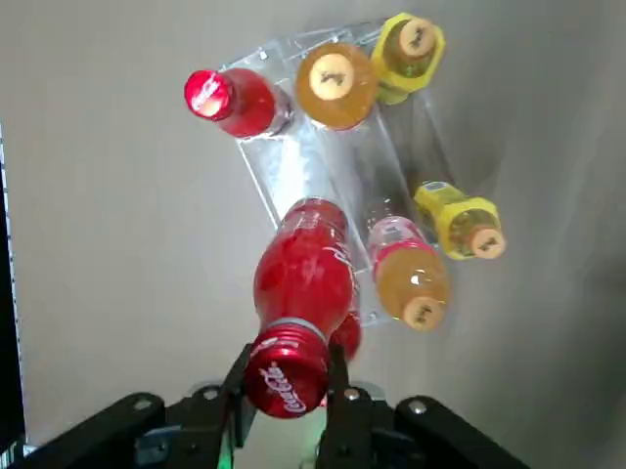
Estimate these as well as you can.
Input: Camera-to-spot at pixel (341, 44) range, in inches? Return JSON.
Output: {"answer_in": 11.2}
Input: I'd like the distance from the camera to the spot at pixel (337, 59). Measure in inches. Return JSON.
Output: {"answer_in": 9.6}
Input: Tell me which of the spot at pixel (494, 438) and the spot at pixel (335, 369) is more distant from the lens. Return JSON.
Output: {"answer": "spot at pixel (494, 438)"}
